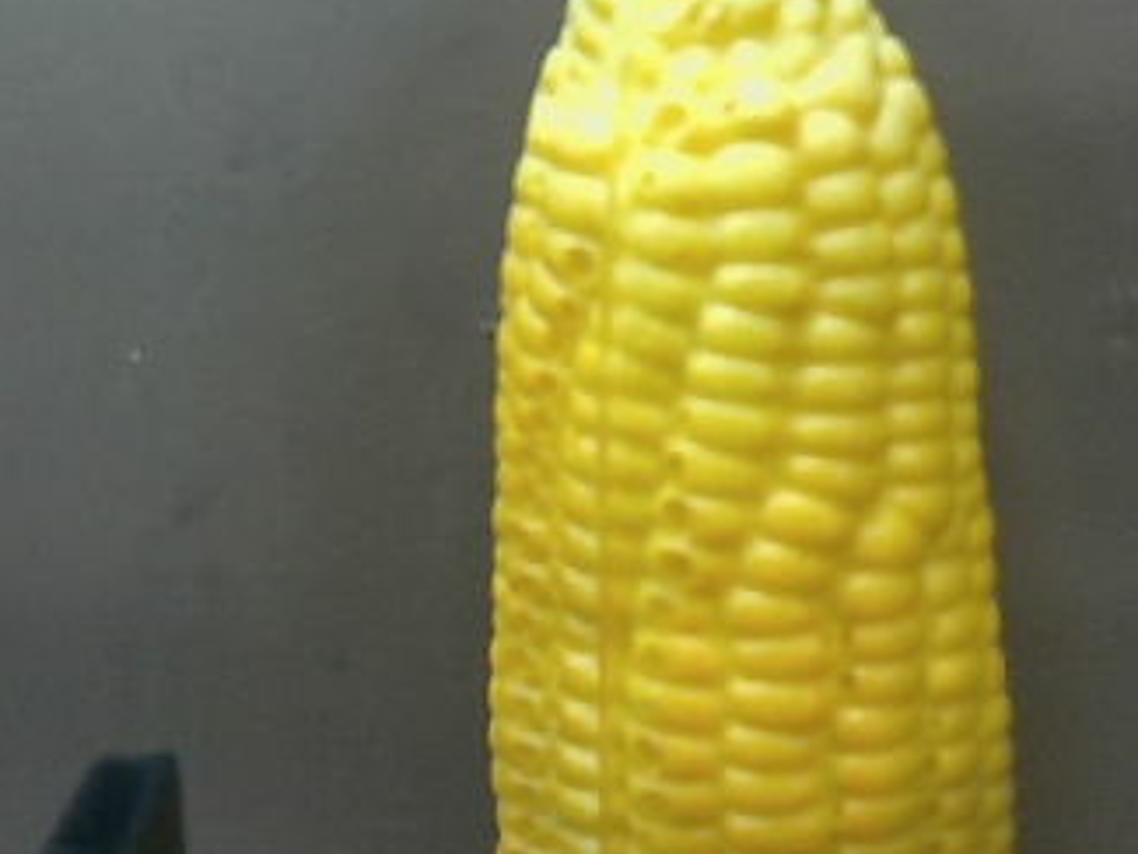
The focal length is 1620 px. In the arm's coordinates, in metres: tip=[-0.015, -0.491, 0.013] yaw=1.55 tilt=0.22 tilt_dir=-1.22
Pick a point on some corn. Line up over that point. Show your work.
Corn: at (751, 715)
Going straight down, the gripper lands at: (663, 786)
Error right in the picture ≈ 0.010 m
Error up in the picture ≈ 0.020 m
Picture right, in the arm's axes = (cos(yaw), sin(yaw)) = (cos(1.55), sin(1.55)) = (0.021, 1.000)
Picture up, in the arm's axes = (-sin(yaw), cos(yaw)) = (-1.000, 0.021)
Move = error right × picture right + error up × picture up = 0.010 × (0.021, 1.000) + 0.020 × (-1.000, 0.021) = (-0.020, 0.010) m
New position = tip + move = (-0.015, -0.491) + (-0.020, 0.010) = (-0.035, -0.481) m
Length of the move = √((-0.020)² + 0.010²) = 0.022 m
Lined up before moving (within 0.02 m)? 0.022 ≥ 0.02, so no
